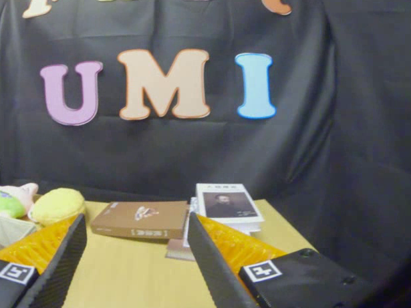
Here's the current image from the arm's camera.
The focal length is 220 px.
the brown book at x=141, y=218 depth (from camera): 0.559 m.
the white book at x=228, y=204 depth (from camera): 0.597 m.
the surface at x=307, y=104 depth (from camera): 0.867 m.
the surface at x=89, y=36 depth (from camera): 0.680 m.
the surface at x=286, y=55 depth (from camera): 0.826 m.
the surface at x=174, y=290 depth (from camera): 0.376 m.
